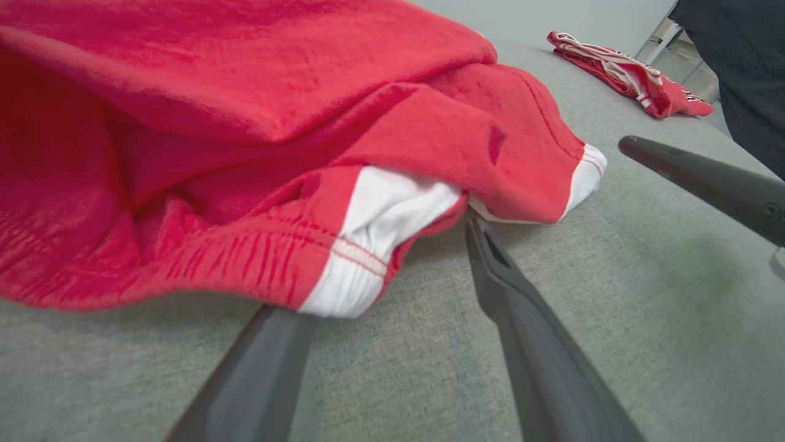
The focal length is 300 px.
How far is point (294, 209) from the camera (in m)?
0.08
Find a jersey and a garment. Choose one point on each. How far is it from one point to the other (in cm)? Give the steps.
Jersey: at (625, 73), depth ≈ 35.3 cm
Garment: at (246, 123), depth ≈ 8.6 cm
Difference across the image ≈ 35.6 cm
Depth difference = 35.3 − 8.6 = 26.7 cm
Distance = √(difference across the image² + depth difference²) = √(35.6² + 26.7²) = 44.5 cm
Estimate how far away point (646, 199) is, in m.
0.21
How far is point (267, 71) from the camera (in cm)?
9.6
